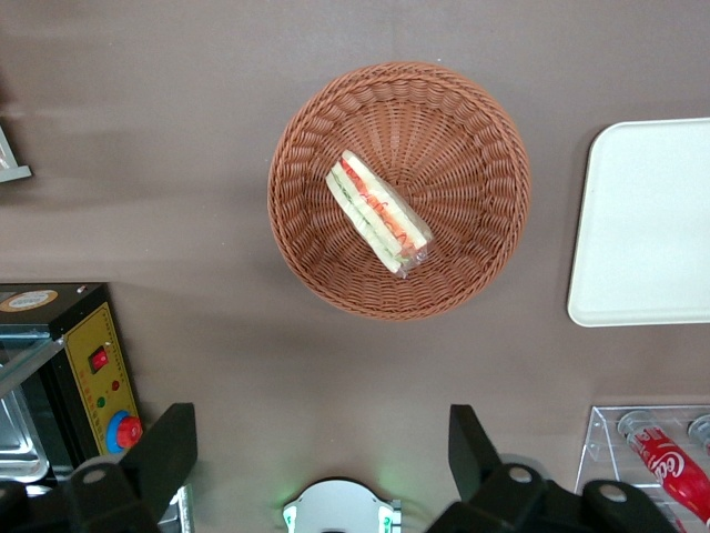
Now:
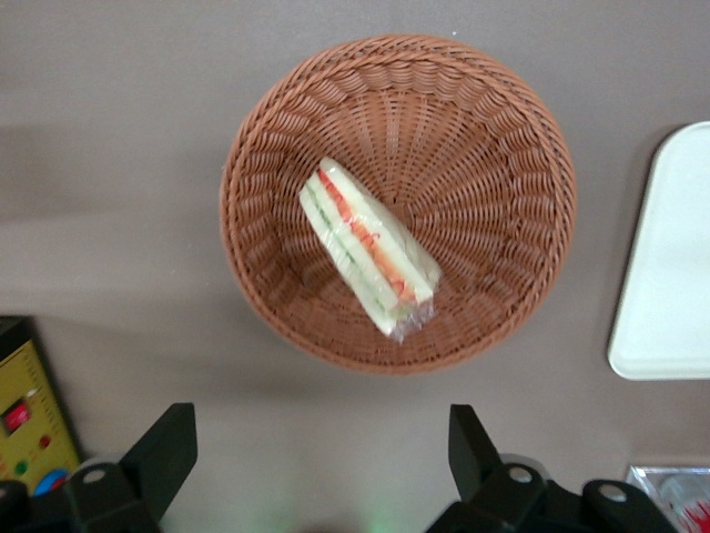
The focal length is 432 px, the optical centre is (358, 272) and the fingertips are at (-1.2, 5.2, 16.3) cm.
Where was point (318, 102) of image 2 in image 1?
[341, 110]
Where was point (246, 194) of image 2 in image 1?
[287, 178]
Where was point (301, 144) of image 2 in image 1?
[327, 142]
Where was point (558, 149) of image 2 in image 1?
[515, 141]
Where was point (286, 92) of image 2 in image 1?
[320, 102]
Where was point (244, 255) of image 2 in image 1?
[284, 225]
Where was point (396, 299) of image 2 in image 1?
[400, 247]
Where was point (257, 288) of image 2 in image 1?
[294, 250]
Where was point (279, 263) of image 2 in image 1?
[308, 233]
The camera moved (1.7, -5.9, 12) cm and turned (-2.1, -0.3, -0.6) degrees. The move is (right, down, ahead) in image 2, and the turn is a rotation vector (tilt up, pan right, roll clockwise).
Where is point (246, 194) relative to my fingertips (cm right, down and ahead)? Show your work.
Same point in image 1: (287, 178)
Lens distortion: small
Corrected for the turn = (287, 178) rotated by (2.1, 0.3, 0.6) degrees = (290, 161)
Shift in x = 290 - 246 = 44 px
Pixels from centre = 290 - 358 = -68 px
Depth = (focal length * move right - pixels from centre * move ahead) / shift = (432 * 1.7 - (-68) * 12) / 44 = (734.4 - (-816)) / 44 = 1550.4 / 44 = 35.2 cm
Right of the camera = (x - centre x) * depth / focal length = (246 - 358) * 35.2 / 432 = -9.1 cm
Down from the camera = (y - centre y) * depth / focal length = (194 - 272) * 35.2 / 432 = -6.4 cm
From the fingertips = (right, down, depth) - fingertips = (-9.1, -6.4, 35.2) - (-1.2, 5.2, 16.3) = (-7.9, -11.6, 18.9) cm
Is that point where the fingertips would close? no
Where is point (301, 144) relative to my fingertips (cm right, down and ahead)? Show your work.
Same point in image 1: (327, 142)
Lens distortion: small
Corrected for the turn = (327, 142) rotated by (2.1, 0.3, 0.6) degrees = (330, 124)
Shift in x = 330 - 301 = 29 px
Pixels from centre = 330 - 358 = -28 px
Depth = (focal length * move right - pixels from centre * move ahead) / shift = (432 * 1.7 - (-28) * 12) / 29 = (734.4 - (-336)) / 29 = 1070.4 / 29 = 36.9 cm
Right of the camera = (x - centre x) * depth / focal length = (301 - 358) * 36.9 / 432 = -4.9 cm
Down from the camera = (y - centre y) * depth / focal length = (144 - 272) * 36.9 / 432 = -10.9 cm
From the fingertips = (right, down, depth) - fingertips = (-4.9, -10.9, 36.9) - (-1.2, 5.2, 16.3) = (-3.7, -16.1, 20.6) cm
Is that point where the fingertips would close? no
